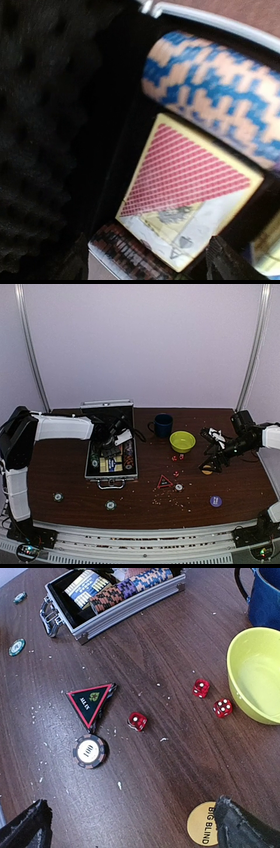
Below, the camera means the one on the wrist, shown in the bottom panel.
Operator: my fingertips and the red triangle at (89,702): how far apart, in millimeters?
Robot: ~163 millimeters
